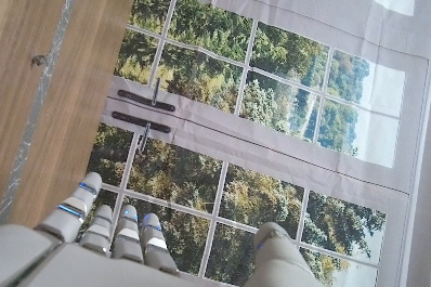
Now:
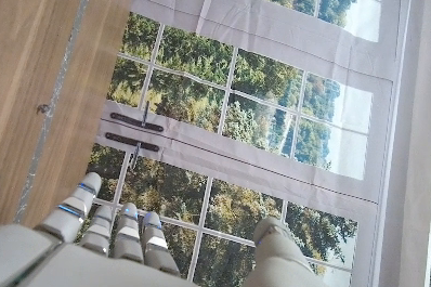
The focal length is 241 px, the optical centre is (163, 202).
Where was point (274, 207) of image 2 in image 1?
[295, 196]
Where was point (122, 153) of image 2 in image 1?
[130, 134]
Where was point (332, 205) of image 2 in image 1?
[359, 195]
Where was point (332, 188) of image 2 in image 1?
[359, 177]
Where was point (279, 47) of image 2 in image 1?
[303, 20]
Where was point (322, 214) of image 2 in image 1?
[346, 205]
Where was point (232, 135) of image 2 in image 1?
[250, 117]
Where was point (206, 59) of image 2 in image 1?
[222, 32]
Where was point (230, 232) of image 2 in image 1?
[246, 222]
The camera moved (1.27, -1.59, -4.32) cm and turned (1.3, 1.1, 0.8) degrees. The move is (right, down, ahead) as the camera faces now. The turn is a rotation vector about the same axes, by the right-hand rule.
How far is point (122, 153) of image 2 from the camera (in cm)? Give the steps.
Match in image 1: (130, 134)
Lens distortion: small, but non-square pixels can throw off triangulation
Depth by eye: about 55.0 cm
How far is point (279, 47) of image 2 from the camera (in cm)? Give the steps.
Match in image 1: (303, 20)
Lens distortion: small, but non-square pixels can throw off triangulation
Depth by eye: about 64.4 cm
